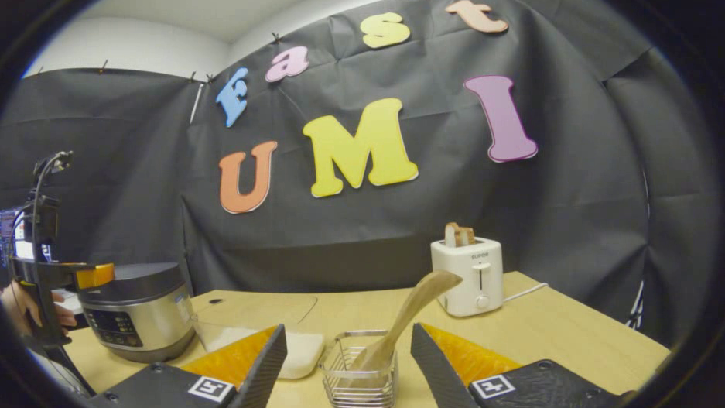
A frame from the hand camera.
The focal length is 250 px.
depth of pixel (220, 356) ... 8 cm.
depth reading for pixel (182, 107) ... 112 cm.
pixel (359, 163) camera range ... 78 cm.
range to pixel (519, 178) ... 61 cm.
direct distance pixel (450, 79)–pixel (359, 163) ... 44 cm.
